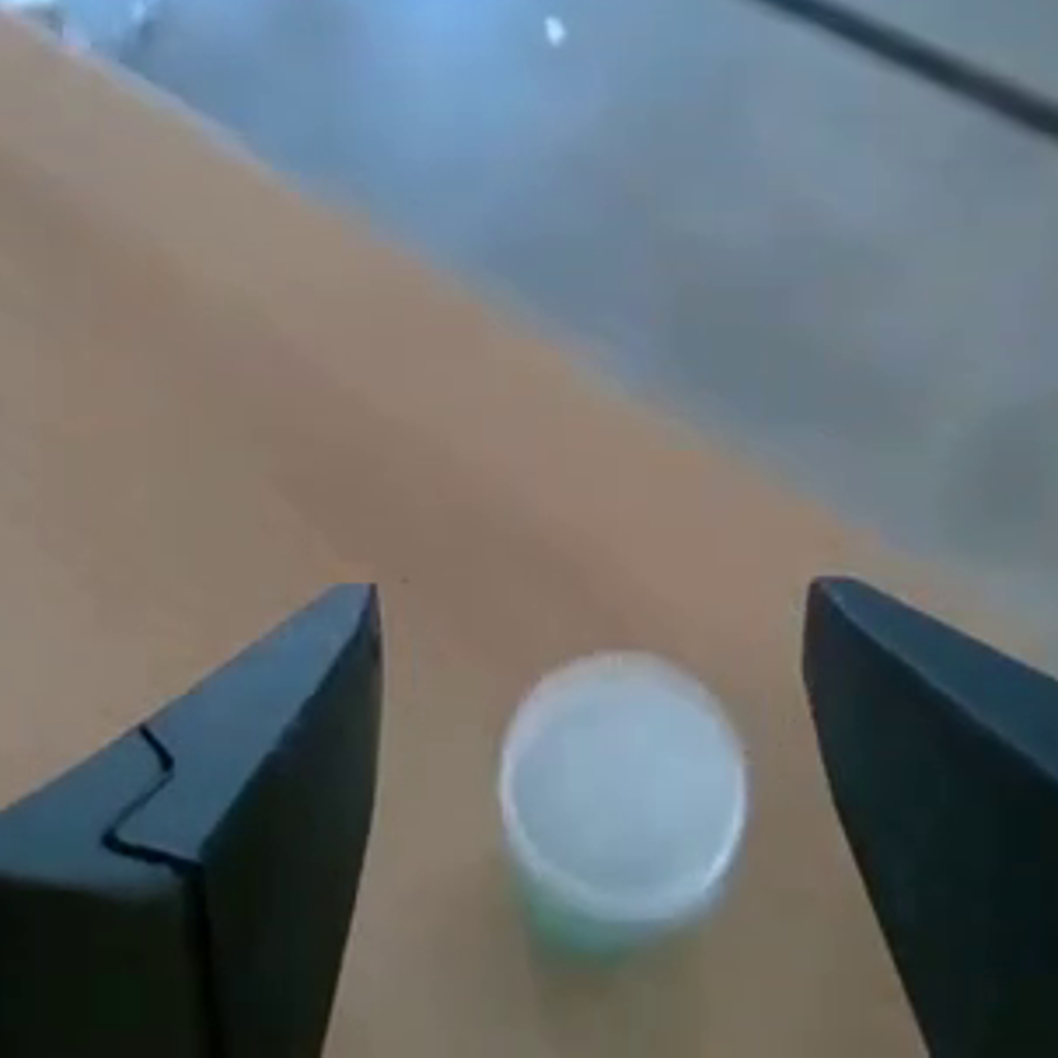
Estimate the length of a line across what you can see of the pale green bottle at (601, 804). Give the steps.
Actual span: about 2.6 cm
Edges: (501, 804), (748, 804)
Apparent span = 748 - 501 = 247 px
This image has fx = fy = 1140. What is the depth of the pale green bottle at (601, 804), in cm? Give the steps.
Distance from the camera = focal length * actual span / apparent span = 1140 * 2.6 / 247 = 12.0 cm
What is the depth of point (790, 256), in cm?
150.5
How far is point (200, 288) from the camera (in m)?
0.231
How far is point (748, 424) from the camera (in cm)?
137.7
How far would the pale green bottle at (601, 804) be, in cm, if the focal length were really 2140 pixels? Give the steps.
Distance from the camera = focal length * actual span / apparent span = 2140 * 2.6 / 247 = 22.5 cm
